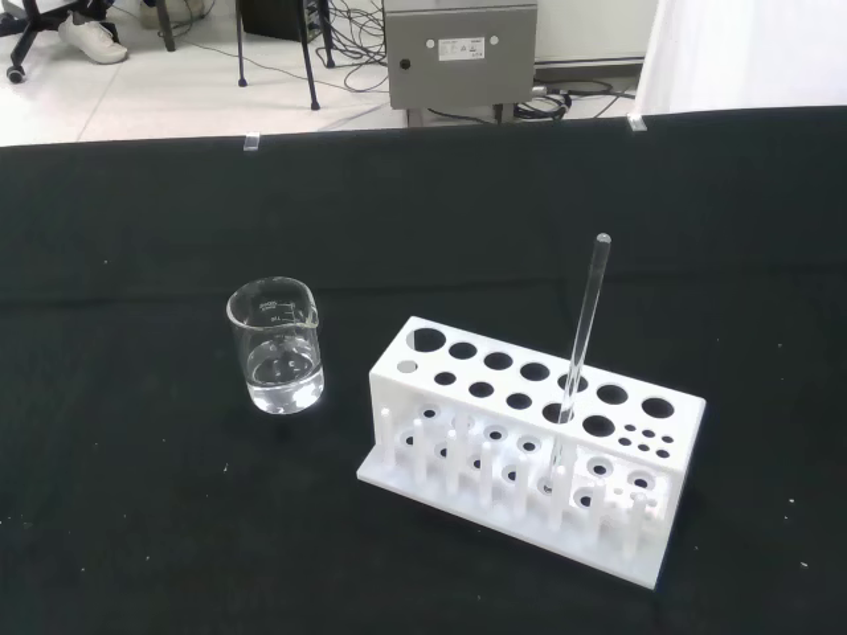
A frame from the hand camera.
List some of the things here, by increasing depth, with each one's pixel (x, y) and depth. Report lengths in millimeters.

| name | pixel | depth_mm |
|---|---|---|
| glass stirring rod | [601, 253] | 439 |
| white test tube rack | [466, 426] | 580 |
| glass beaker | [274, 320] | 688 |
| gray metal box | [442, 53] | 2478 |
| black cable | [561, 103] | 2804 |
| office chair | [33, 23] | 3167 |
| black cable | [360, 21] | 3399 |

